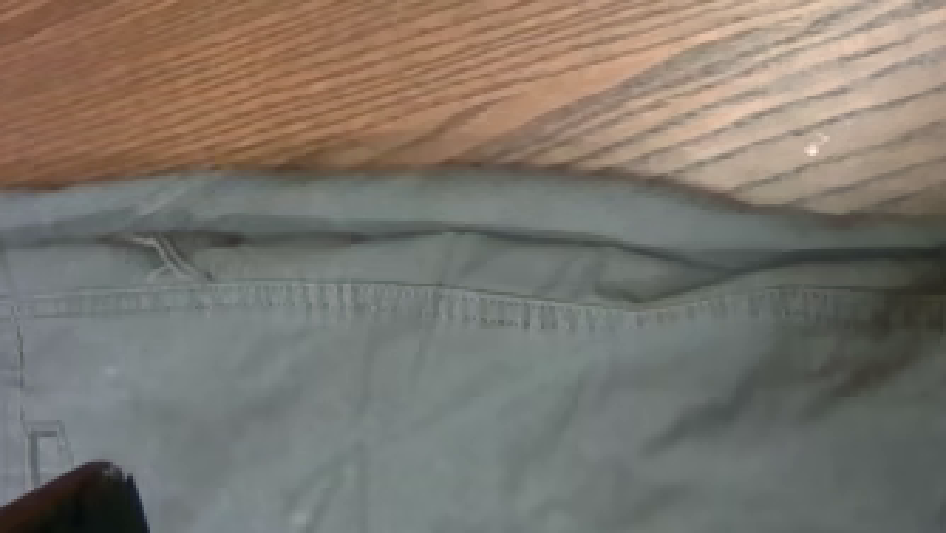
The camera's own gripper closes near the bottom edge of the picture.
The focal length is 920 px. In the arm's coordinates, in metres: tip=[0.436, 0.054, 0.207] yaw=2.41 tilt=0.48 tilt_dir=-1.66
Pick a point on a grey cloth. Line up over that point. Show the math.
Grey cloth: pixel (556, 432)
Spot straight below the gripper: (769, 258)
Gap right in the picture ≈ -0.071 m
Gap up in the picture ≈ -0.063 m
Picture right, in the arm's axes = (cos(yaw), sin(yaw)) = (cos(2.41), sin(2.41)) = (-0.744, 0.668)
Picture up, in the arm's axes = (-sin(yaw), cos(yaw)) = (-0.668, -0.744)
Move = gap right * picture right + gap up * picture up = -0.071 * (-0.744, 0.668) + (-0.063) * (-0.668, -0.744) = (0.095, -0.001) m
New position = tip + move = (0.436, 0.054) + (0.095, -0.001) = (0.531, 0.053) m
Distance to move = sqrt(0.095^2 + (-0.001)^2) = 0.095 m
Already lined up (within 0.02 m)? 0.095 >= 0.02, so no
